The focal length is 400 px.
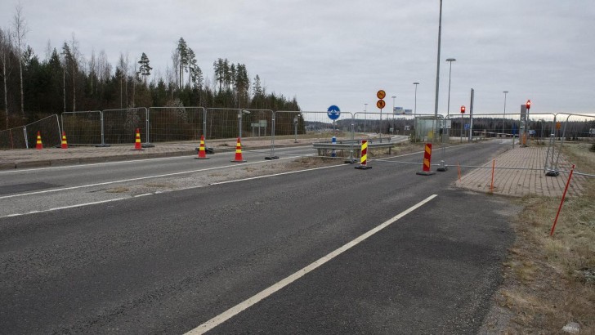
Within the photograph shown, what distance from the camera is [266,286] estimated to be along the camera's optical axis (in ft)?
13.6

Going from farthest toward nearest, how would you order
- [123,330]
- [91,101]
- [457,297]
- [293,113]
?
[91,101] → [293,113] → [457,297] → [123,330]

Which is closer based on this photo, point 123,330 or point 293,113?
point 123,330

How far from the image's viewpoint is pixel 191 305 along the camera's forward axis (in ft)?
12.1

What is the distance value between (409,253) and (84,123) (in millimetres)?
25531

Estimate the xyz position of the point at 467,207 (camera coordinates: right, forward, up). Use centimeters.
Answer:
(353, 833, -84)

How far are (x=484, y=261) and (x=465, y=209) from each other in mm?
3325

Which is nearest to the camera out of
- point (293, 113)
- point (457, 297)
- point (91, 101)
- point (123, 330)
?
point (123, 330)

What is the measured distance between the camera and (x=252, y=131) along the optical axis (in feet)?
90.1

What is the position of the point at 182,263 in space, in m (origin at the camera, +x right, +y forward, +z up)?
(-1.36, 4.75, -1.14)

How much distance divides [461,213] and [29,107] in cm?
6317

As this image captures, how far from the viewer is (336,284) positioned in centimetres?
421

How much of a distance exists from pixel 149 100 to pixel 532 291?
64.2m

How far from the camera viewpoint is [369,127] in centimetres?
2184

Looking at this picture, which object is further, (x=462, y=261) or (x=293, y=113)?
(x=293, y=113)

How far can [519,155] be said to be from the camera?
2212 cm

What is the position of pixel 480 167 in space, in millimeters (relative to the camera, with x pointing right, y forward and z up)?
(6856, 14953, -15)

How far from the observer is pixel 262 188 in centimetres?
1007

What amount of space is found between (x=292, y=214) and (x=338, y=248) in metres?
2.02

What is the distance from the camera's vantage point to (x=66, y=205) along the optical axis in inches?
298

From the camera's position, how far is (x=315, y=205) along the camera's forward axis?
813 cm

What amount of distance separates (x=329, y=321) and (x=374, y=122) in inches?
756

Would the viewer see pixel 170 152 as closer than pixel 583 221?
No
